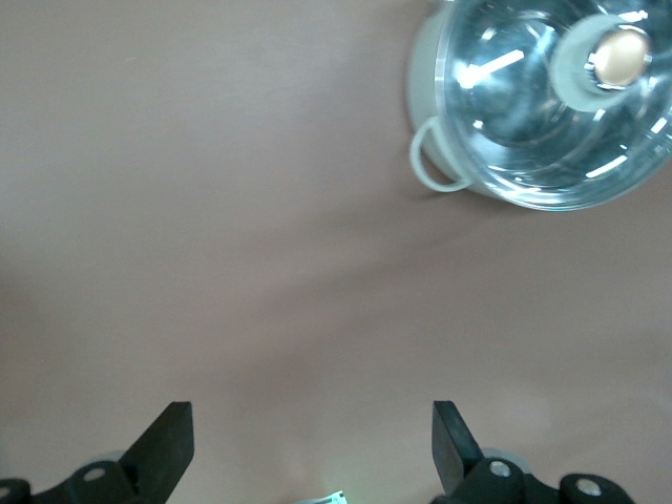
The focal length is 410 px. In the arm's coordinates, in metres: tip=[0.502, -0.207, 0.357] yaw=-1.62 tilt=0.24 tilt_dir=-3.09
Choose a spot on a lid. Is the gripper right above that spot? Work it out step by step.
Lid: pixel (553, 88)
Going straight down, the gripper lands at: (323, 214)
Error right in the picture ≈ 0.198 m
Error up in the picture ≈ 0.133 m
Picture right, in the arm's axes = (cos(yaw), sin(yaw)) = (cos(-1.62), sin(-1.62)) = (-0.049, -0.999)
Picture up, in the arm's axes = (-sin(yaw), cos(yaw)) = (0.999, -0.049)
Move = error right × picture right + error up × picture up = 0.198 × (-0.049, -0.999) + 0.133 × (0.999, -0.049) = (0.123, -0.204) m
Target = tip + move = (0.502, -0.207) + (0.123, -0.204) = (0.625, -0.411) m
Distance to move = √(0.123² + (-0.204)²) = 0.238 m
Lined up (within 0.02 m)? 0.238 ≥ 0.02, so no
